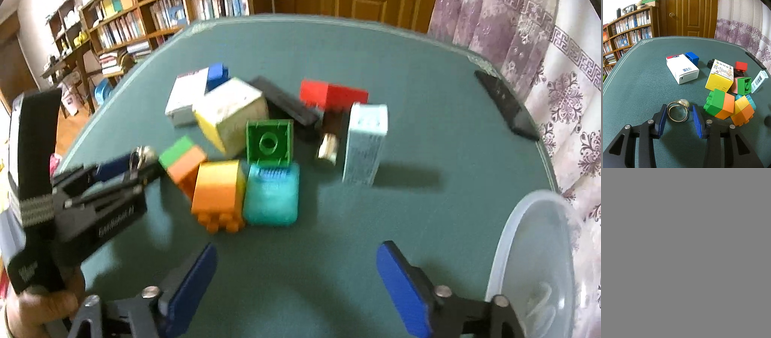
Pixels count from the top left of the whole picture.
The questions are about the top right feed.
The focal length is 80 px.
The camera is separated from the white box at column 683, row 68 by 156 millimetres.
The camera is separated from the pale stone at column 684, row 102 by 117 millimetres.
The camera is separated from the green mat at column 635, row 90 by 142 millimetres.
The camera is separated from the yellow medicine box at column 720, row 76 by 125 millimetres.
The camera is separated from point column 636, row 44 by 348 millimetres.
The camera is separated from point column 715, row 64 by 144 millimetres.
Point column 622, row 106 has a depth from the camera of 114 millimetres.
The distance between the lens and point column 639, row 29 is 764 millimetres.
